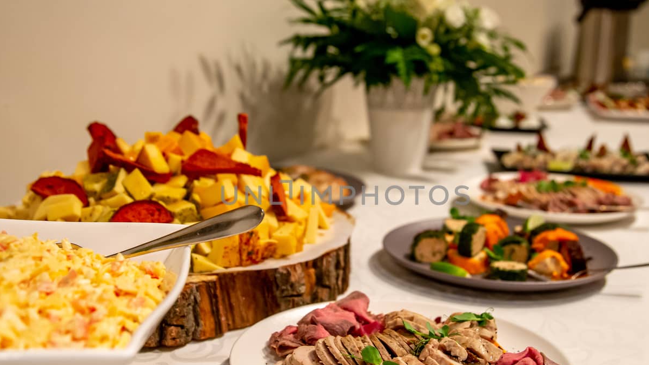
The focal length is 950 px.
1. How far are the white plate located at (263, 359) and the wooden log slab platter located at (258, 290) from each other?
10.8 cm
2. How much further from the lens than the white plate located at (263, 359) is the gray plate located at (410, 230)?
32.6 cm
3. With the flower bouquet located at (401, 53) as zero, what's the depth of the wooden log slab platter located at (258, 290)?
-42.4 cm
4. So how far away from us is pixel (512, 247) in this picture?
103.2 cm
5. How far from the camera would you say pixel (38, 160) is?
113.5 cm
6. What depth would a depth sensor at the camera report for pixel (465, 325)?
82.4 cm
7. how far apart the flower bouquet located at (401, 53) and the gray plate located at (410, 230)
30.7 cm
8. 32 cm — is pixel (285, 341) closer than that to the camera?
no
